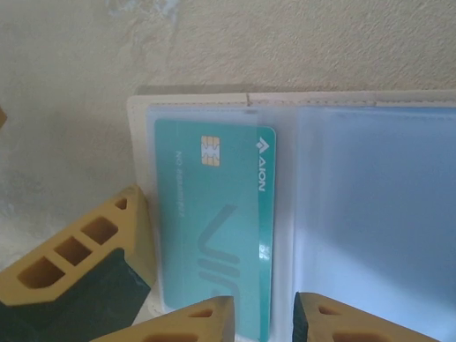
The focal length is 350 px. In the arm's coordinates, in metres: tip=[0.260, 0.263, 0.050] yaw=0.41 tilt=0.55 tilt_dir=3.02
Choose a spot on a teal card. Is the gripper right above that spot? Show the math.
Teal card: at (219, 231)
Where the gripper would land: (314, 261)
Offset right in the picture ~ -0.041 m
Offset up in the picture ~ 0.005 m
Picture right, in the arm's axes = (cos(yaw), sin(yaw)) = (cos(0.41), sin(0.41)) = (0.917, 0.399)
Picture up, in the arm's axes = (-sin(yaw), cos(yaw)) = (-0.399, 0.917)
Move = offset right * picture right + offset up * picture up = -0.041 * (0.917, 0.399) + 0.005 * (-0.399, 0.917) = (-0.040, -0.012) m
Target = tip + move = (0.260, 0.263) + (-0.040, -0.012) = (0.220, 0.251) m
Length of the move = sqrt((-0.040)**2 + (-0.012)**2) = 0.042 m
Lined up (within 0.02 m)? 0.042 >= 0.02, so no
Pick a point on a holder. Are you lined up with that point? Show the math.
Holder: at (425, 231)
Where the gripper would land: (314, 261)
Offset right in the picture ~ 0.035 m
Offset up in the picture ~ 0.018 m
Picture right, in the arm's axes = (cos(yaw), sin(yaw)) = (cos(0.41), sin(0.41)) = (0.917, 0.399)
Picture up, in the arm's axes = (-sin(yaw), cos(yaw)) = (-0.399, 0.917)
Move = offset right * picture right + offset up * picture up = 0.035 * (0.917, 0.399) + 0.018 * (-0.399, 0.917) = (0.025, 0.030) m
Target = tip + move = (0.260, 0.263) + (0.025, 0.030) = (0.285, 0.293) m
Length of the move = sqrt(0.025**2 + 0.030**2) = 0.039 m
Lined up (within 0.02 m)? 0.039 >= 0.02, so no
